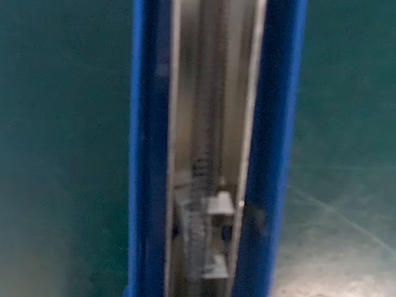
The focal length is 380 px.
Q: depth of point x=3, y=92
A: 0.083 m
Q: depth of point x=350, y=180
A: 0.088 m
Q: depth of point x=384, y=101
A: 0.086 m
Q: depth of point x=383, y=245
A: 0.091 m
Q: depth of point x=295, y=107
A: 0.085 m
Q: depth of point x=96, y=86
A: 0.084 m
